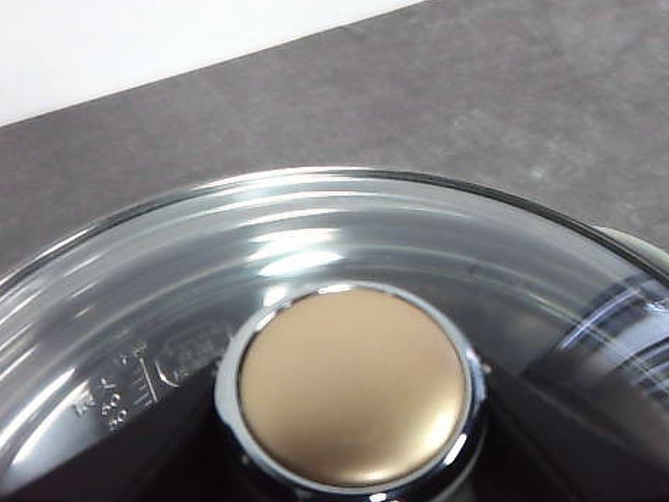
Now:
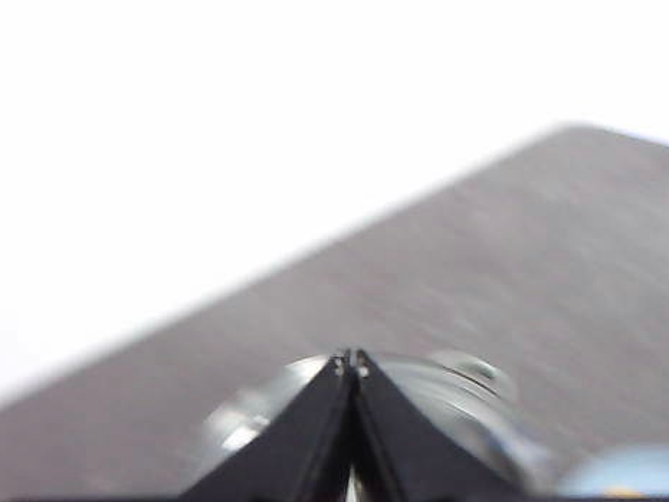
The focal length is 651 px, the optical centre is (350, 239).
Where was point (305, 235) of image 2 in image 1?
[301, 15]
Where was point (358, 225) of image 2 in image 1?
[382, 12]
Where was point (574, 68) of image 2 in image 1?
out of view
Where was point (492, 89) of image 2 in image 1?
out of view
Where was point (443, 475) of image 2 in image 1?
on the gripper
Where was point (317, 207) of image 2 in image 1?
out of view
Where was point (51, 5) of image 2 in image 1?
out of view
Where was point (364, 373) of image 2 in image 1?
on the gripper
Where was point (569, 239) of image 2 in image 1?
out of view
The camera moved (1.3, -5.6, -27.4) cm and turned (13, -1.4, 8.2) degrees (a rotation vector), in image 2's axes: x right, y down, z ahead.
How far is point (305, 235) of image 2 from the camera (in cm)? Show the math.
Same point in image 1: (301, 15)
Lens distortion: small
Without the rotation = (301, 15) rotated by (-13, 1.4, -8.2) degrees = (299, 178)
Disparity in y = 178 - 235 = -57 px
Pixels from centre = 178 - 239 = -61 px
Depth = (focal length * move down - pixels from centre * move ahead) / disparity = (651 * (-5.6) - (-61) * (-27.4)) / (-57) = (-3645.6 - 1671.4) / (-57) = -5317 / (-57) = 93.3 cm
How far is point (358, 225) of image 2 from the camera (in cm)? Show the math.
Same point in image 1: (382, 12)
Lens distortion: small
Without the rotation = (382, 12) rotated by (-13, 1.4, -8.2) degrees = (375, 164)
Disparity in y = 164 - 225 = -61 px
Pixels from centre = 164 - 239 = -75 px
Depth = (focal length * move down - pixels from centre * move ahead) / disparity = (651 * (-5.6) - (-75) * (-27.4)) / (-61) = (-3645.6 - 2055) / (-61) = -5700.6 / (-61) = 93.5 cm
